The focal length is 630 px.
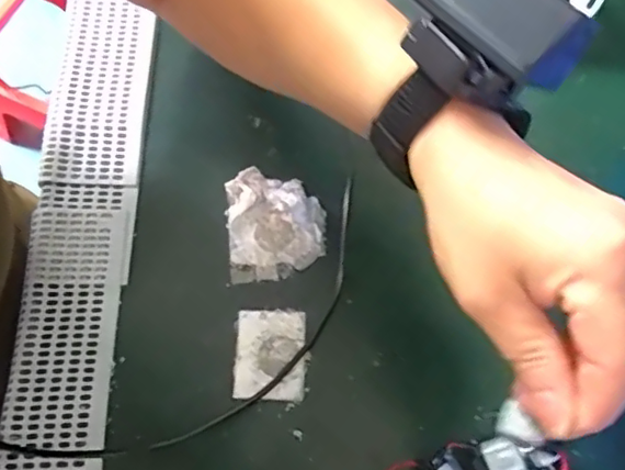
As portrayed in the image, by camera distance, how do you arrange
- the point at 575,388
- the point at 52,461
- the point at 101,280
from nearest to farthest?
1. the point at 575,388
2. the point at 52,461
3. the point at 101,280

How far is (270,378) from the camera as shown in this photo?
328mm

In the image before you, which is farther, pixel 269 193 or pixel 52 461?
pixel 269 193

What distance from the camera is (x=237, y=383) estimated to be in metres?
0.325

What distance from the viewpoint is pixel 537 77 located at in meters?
0.213

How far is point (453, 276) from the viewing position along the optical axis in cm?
22.4

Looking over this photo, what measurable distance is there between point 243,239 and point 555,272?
7.58 inches

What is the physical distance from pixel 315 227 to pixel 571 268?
17.9 cm

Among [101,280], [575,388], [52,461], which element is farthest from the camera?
[101,280]

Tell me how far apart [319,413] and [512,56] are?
237mm

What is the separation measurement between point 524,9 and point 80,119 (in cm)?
26.4

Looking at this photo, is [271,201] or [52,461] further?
[271,201]

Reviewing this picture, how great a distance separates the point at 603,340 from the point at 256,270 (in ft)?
0.635

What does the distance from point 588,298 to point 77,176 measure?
0.914 feet

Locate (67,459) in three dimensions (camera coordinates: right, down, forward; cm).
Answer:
(-11.9, 10.9, 30.8)

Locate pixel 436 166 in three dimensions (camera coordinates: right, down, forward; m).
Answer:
(0.045, -0.025, 0.231)

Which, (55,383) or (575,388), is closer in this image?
(575,388)

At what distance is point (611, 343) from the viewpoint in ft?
0.646

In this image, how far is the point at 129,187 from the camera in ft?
1.182

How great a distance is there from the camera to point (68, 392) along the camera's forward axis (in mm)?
319

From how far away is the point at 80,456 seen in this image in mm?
308

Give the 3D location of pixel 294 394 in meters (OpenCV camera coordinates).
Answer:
(-0.009, 0.082, 0.327)

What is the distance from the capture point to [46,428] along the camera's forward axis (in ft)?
1.024
